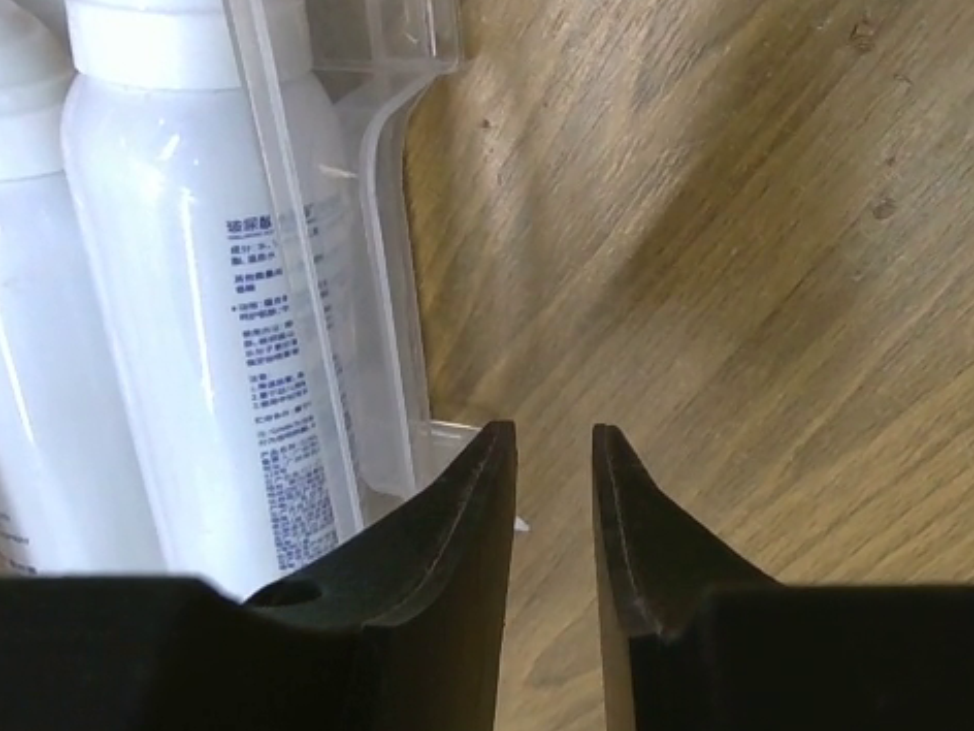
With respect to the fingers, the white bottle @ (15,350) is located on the left.
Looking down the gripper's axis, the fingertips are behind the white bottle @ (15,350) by 0.011m.
